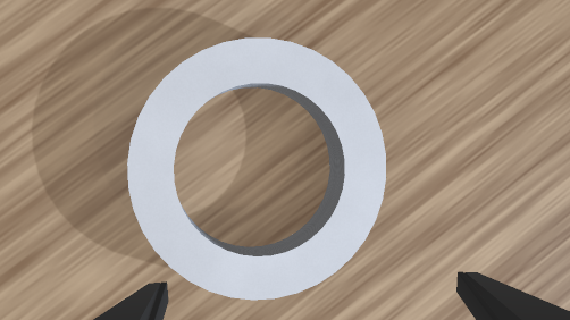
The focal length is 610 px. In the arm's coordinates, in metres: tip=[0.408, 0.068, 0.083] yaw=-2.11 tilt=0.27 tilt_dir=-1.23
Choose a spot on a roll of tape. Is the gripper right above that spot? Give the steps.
Roll of tape: at (337, 205)
Spot straight below the gripper: (229, 208)
Error right in the picture ≈ 0.046 m
Error up in the picture ≈ 0.001 m
Picture right, in the arm's axes = (cos(yaw), sin(yaw)) = (cos(-2.11), sin(-2.11)) = (-0.513, -0.858)
Picture up, in the arm's axes = (-sin(yaw), cos(yaw)) = (0.858, -0.513)
Move = error right × picture right + error up × picture up = 0.046 × (-0.513, -0.858) + 0.001 × (0.858, -0.513) = (-0.023, -0.040) m
Goal = tip + move = (0.408, 0.068) + (-0.023, -0.040) = (0.385, 0.028) m
Length of the move = √((-0.023)² + (-0.040)²) = 0.046 m
Lined up (within 0.02 m)? 0.046 ≥ 0.02, so no
